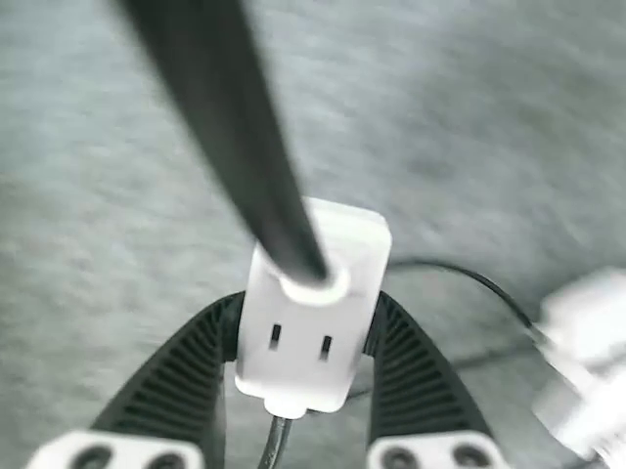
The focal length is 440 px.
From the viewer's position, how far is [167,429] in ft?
0.257

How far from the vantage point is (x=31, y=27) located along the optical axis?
194 millimetres

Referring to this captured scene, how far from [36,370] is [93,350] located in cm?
3.5

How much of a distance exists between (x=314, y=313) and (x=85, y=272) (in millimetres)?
161

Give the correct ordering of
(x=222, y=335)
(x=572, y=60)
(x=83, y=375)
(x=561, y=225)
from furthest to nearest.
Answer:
1. (x=83, y=375)
2. (x=561, y=225)
3. (x=572, y=60)
4. (x=222, y=335)

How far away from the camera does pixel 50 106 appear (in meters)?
0.202

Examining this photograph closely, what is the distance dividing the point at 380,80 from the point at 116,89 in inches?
4.71

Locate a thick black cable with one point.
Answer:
(226, 128)

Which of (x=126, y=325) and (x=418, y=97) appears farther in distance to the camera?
(x=126, y=325)

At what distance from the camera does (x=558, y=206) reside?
21.4 centimetres

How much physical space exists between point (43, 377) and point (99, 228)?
9.3 cm

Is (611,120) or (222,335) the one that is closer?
(222,335)

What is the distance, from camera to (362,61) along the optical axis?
197 millimetres

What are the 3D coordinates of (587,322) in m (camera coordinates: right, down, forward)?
(0.123, 0.041, 0.207)

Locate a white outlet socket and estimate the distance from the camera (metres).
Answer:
(304, 353), 0.116 metres

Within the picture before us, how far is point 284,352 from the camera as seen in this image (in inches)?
4.54

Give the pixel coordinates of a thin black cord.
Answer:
(478, 277)

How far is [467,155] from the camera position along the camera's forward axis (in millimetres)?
208

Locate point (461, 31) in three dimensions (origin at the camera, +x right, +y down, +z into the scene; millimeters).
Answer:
(61, -89, 194)

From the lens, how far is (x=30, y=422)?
0.247 m
